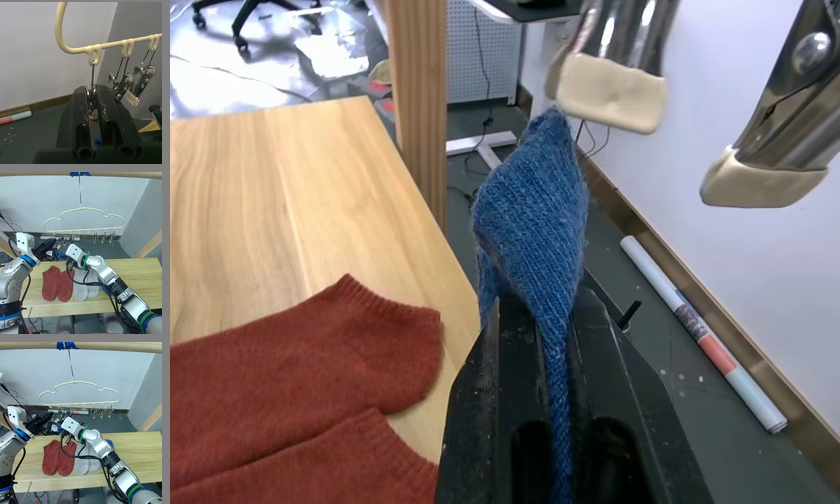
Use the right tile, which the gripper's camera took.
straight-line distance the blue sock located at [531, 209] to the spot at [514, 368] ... 0.03 meters
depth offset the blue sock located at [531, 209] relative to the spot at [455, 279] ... -0.21 meters
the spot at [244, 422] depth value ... 0.20 meters
